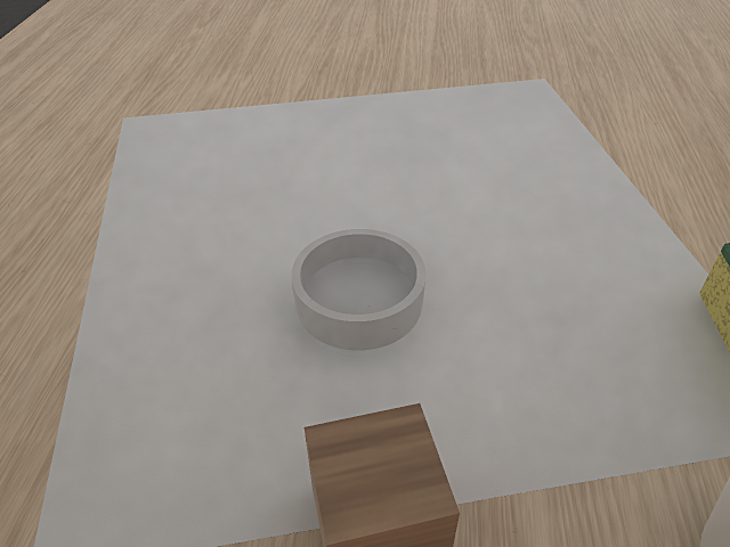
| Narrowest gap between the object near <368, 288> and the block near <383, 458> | 0.066 m |
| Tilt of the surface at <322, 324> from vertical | 2 deg |
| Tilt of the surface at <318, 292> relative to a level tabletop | 0 deg |
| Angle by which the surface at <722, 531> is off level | 84 deg |
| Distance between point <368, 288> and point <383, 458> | 0.133 m |
